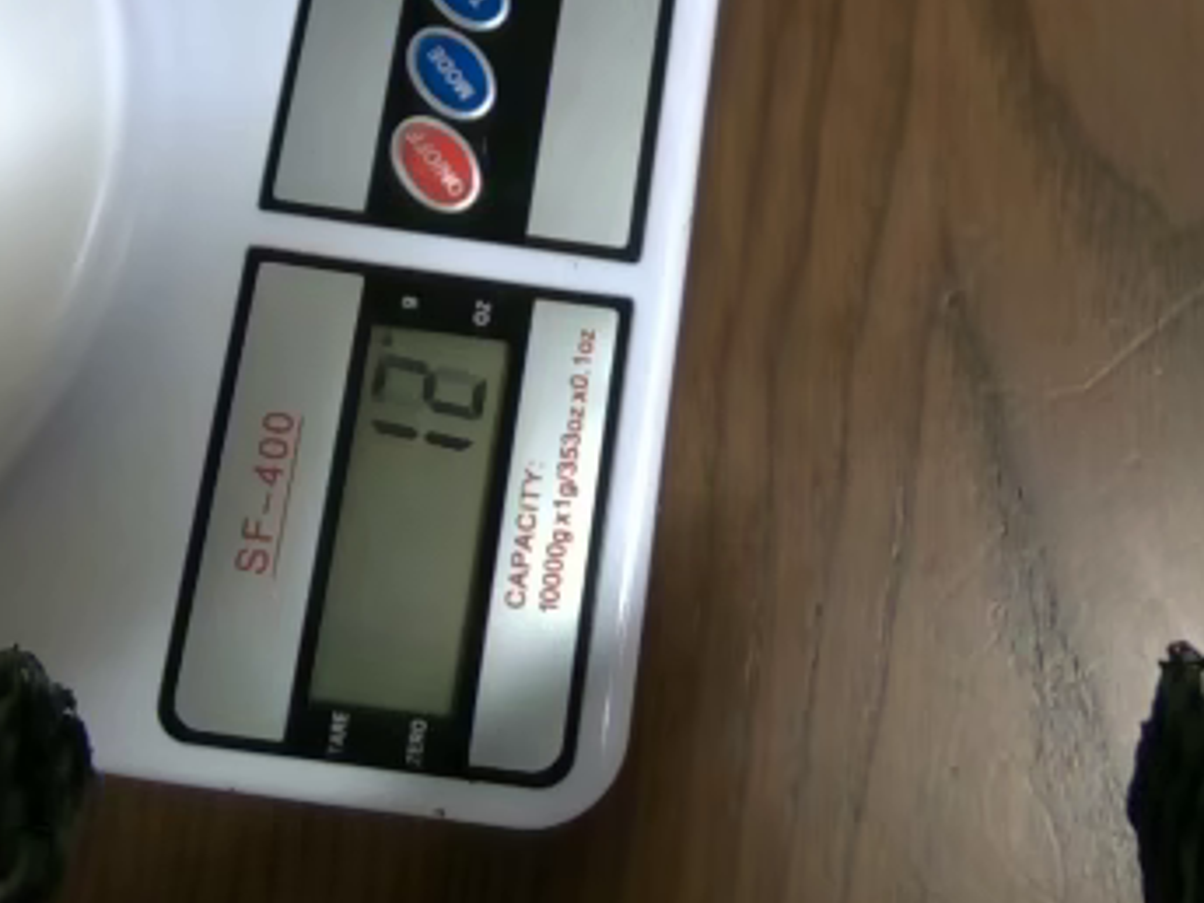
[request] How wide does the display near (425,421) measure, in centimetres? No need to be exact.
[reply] 2 centimetres
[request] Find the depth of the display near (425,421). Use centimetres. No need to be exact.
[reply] 16 centimetres
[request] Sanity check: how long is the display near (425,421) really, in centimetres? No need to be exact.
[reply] 5 centimetres
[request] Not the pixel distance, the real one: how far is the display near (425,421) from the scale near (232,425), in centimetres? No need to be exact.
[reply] 3 centimetres
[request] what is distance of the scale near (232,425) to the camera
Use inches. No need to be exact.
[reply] 6 inches
